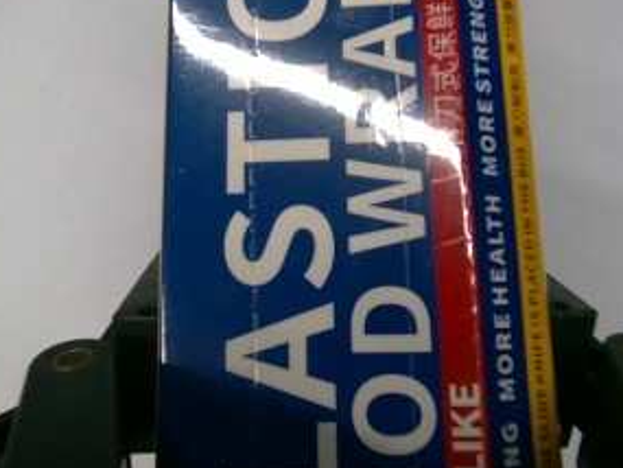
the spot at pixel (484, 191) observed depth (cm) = 7.0
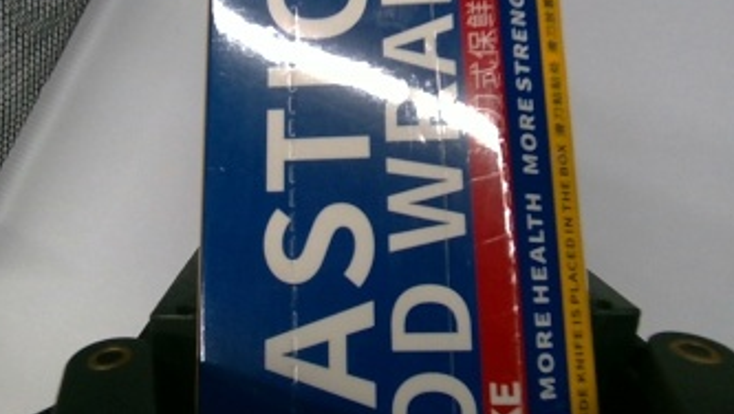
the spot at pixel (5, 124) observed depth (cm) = 22.4
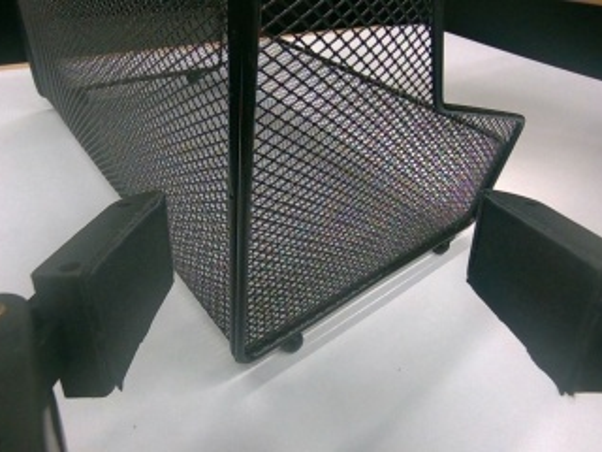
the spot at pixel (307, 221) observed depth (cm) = 13.7
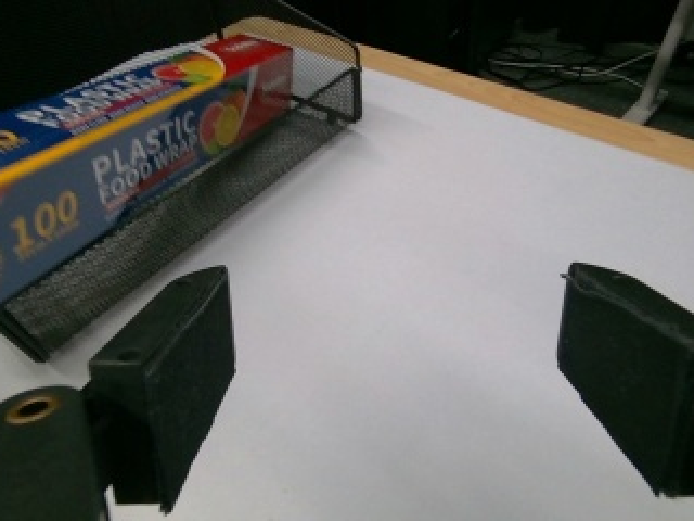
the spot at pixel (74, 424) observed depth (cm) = 5.9
